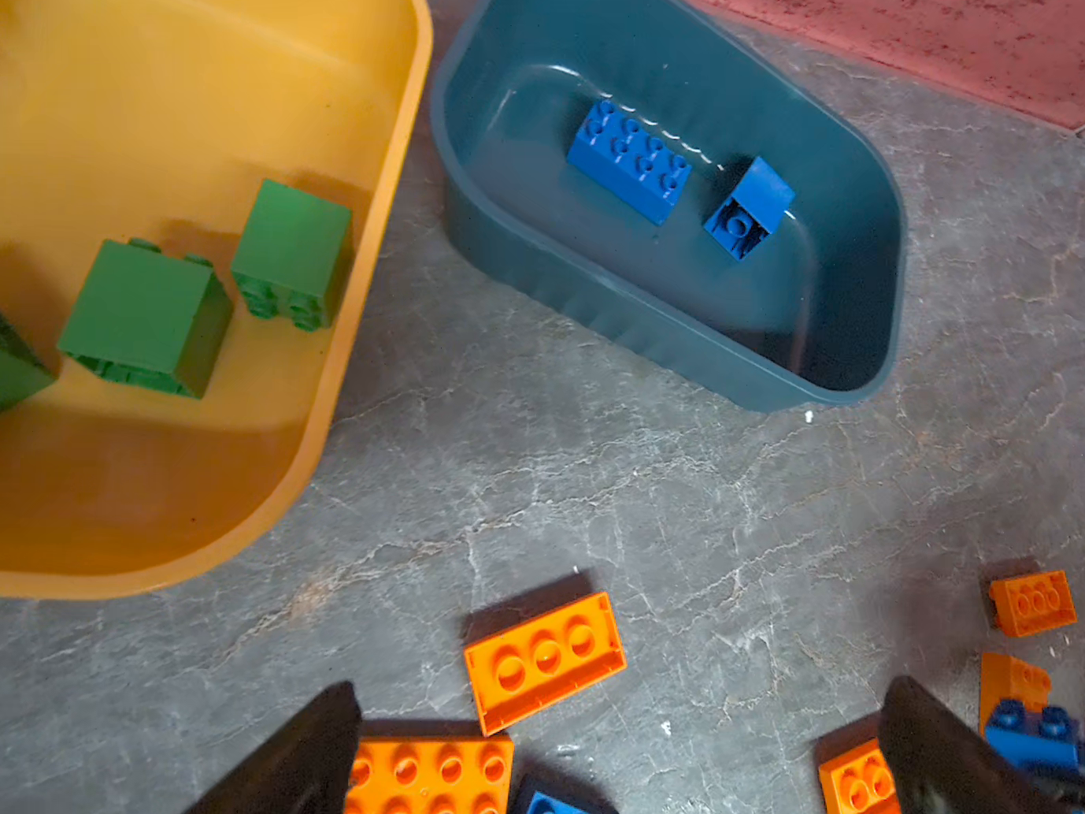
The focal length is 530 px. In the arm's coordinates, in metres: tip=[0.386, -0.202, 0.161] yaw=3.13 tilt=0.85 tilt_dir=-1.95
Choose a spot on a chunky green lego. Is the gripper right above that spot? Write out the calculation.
Chunky green lego: at (145, 329)
Where the gripper would land: (485, 645)
Gap right in the image ≈ -0.123 m
Gap up in the image ≈ 0.098 m
Image right, in the arm's axes = (cos(yaw), sin(yaw)) = (cos(3.13), sin(3.13)) = (-1.000, 0.012)
Image up, in the arm's axes = (-sin(yaw), cos(yaw)) = (-0.012, -1.000)
Move = gap right × image right + gap up × image up = -0.123 × (-1.000, 0.012) + 0.098 × (-0.012, -1.000) = (0.122, -0.099) m
Target = tip + move = (0.386, -0.202) + (0.122, -0.099) = (0.508, -0.301) m
Distance to move = √(0.122² + (-0.099)²) = 0.157 m
Lined up (within 0.02 m)? 0.157 ≥ 0.02, so no
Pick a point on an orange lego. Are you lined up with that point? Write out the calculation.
Orange lego: at (549, 658)
Where the gripper would land: (485, 645)
Gap right in the image ≈ 0.027 m
Gap up in the image ≈ -0.006 m
Image right, in the arm's axes = (cos(yaw), sin(yaw)) = (cos(3.13), sin(3.13)) = (-1.000, 0.012)
Image up, in the arm's axes = (-sin(yaw), cos(yaw)) = (-0.012, -1.000)
Move = gap right × image right + gap up × image up = 0.027 × (-1.000, 0.012) + (-0.006) × (-0.012, -1.000) = (-0.027, 0.006) m
Target = tip + move = (0.386, -0.202) + (-0.027, 0.006) = (0.359, -0.196) m
Distance to move = √((-0.027)² + 0.006²) = 0.028 m
Lined up (within 0.02 m)? 0.028 ≥ 0.02, so no
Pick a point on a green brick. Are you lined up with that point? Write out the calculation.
Green brick: at (291, 264)
Where the gripper would land: (485, 645)
Gap right in the image ≈ -0.087 m
Gap up in the image ≈ 0.130 m
Image right, in the arm's axes = (cos(yaw), sin(yaw)) = (cos(3.13), sin(3.13)) = (-1.000, 0.012)
Image up, in the arm's axes = (-sin(yaw), cos(yaw)) = (-0.012, -1.000)
Move = gap right × image right + gap up × image up = -0.087 × (-1.000, 0.012) + 0.130 × (-0.012, -1.000) = (0.085, -0.131) m
Target = tip + move = (0.386, -0.202) + (0.085, -0.131) = (0.471, -0.333) m
Distance to move = √(0.085² + (-0.131)²) = 0.156 m
Lined up (within 0.02 m)? 0.156 ≥ 0.02, so no
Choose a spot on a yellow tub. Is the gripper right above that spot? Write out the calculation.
Yellow tub: at (102, 80)
Where the gripper would land: (485, 645)
Gap right in the image ≈ -0.170 m
Gap up in the image ≈ 0.208 m
Image right, in the arm's axes = (cos(yaw), sin(yaw)) = (cos(3.13), sin(3.13)) = (-1.000, 0.012)
Image up, in the arm's axes = (-sin(yaw), cos(yaw)) = (-0.012, -1.000)
Move = gap right × image right + gap up × image up = -0.170 × (-1.000, 0.012) + 0.208 × (-0.012, -1.000) = (0.168, -0.210) m
Target = tip + move = (0.386, -0.202) + (0.168, -0.210) = (0.554, -0.412) m
Distance to move = √(0.168² + (-0.210)²) = 0.269 m
Lined up (within 0.02 m)? 0.269 ≥ 0.02, so no
